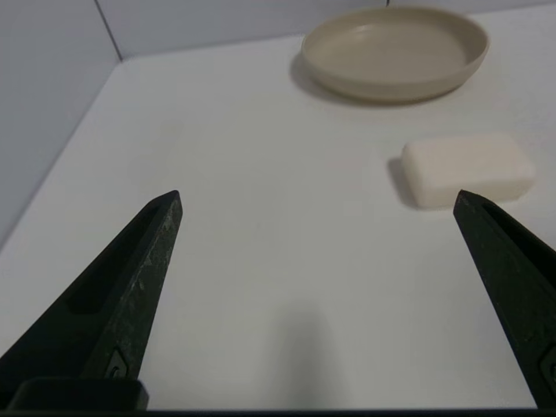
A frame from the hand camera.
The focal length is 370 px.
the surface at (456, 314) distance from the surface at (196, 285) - 170 mm.
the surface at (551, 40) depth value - 424 mm.
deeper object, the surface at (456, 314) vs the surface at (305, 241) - The surface at (305, 241).
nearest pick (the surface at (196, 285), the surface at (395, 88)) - The surface at (196, 285).
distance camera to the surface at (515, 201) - 275 mm.
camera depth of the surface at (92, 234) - 310 mm.
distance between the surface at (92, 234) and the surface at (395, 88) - 306 mm.
